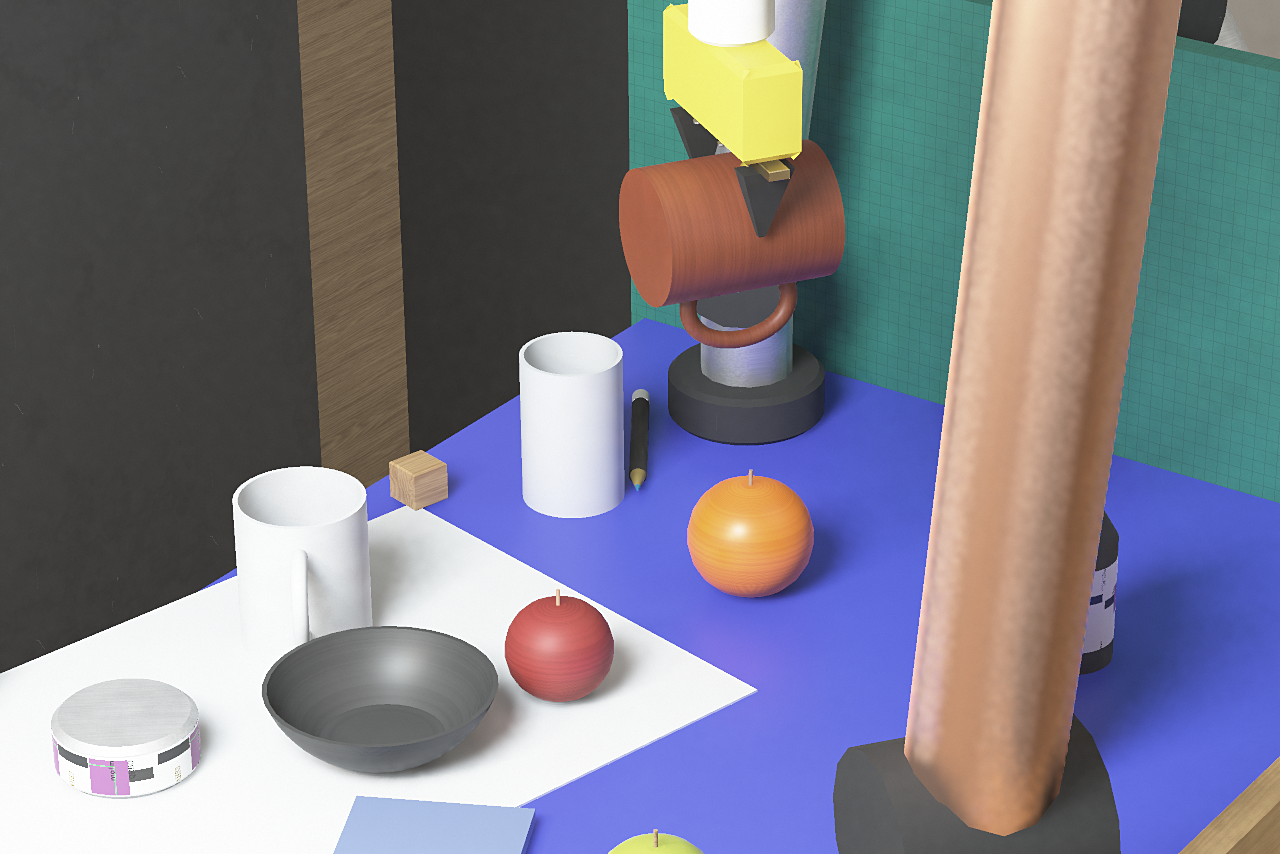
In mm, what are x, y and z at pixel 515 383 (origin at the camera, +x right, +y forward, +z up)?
(-135, 4141, 47)

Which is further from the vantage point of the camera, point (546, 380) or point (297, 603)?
point (546, 380)

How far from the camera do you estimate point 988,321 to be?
1.681 meters

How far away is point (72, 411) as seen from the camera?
9.124 feet

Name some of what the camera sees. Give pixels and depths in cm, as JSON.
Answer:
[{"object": "mug", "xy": [718, 240], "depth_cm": 208.3}]

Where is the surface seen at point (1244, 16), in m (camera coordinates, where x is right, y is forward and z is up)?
(0.815, 5.133, 0.553)

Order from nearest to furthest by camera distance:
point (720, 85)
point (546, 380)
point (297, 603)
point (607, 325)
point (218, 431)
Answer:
point (720, 85), point (297, 603), point (546, 380), point (218, 431), point (607, 325)

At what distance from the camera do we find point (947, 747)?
1.824 meters

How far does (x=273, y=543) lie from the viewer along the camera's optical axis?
228.0cm

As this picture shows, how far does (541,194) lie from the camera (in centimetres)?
401.5

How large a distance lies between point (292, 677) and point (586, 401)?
1.023ft

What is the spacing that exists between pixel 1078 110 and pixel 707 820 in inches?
26.86

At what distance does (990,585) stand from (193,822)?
0.601 metres

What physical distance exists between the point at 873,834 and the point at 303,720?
481mm

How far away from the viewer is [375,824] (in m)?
2.145

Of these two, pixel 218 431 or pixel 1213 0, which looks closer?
pixel 1213 0

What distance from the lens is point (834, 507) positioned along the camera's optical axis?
2.500 meters

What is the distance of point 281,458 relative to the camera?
3.006 m
